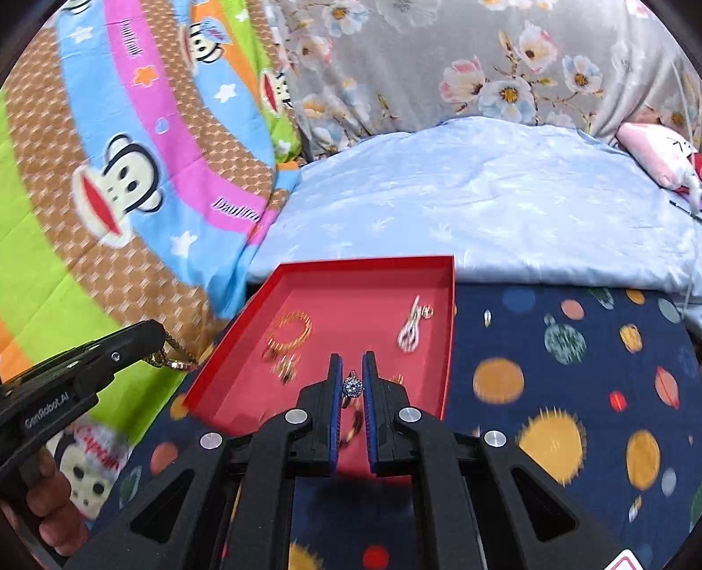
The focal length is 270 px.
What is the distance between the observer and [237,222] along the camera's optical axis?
0.50 m

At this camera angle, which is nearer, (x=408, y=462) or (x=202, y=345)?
(x=408, y=462)

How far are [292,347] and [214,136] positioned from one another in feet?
1.89

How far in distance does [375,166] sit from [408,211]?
335mm

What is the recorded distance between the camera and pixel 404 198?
48.6 cm

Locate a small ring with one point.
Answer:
[427,311]

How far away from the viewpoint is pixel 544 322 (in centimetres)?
24.4

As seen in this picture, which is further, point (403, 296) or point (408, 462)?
point (403, 296)

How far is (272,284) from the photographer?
36.8 centimetres

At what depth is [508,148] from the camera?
63.8 centimetres

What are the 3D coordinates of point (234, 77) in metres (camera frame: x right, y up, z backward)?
(-0.332, 0.595, -0.567)

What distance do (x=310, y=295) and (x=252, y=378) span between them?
0.14 metres

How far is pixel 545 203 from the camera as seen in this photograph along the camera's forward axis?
1.230 feet

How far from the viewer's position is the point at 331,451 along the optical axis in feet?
0.22

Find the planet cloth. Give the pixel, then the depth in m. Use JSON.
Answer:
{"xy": [574, 374], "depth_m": 0.186}

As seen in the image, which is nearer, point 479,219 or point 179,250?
point 479,219

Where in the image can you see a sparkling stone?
(352, 386)

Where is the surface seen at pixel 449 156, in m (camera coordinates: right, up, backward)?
(0.270, 0.356, -0.669)

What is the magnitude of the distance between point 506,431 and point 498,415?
17 mm

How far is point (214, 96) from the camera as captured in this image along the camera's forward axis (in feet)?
1.79
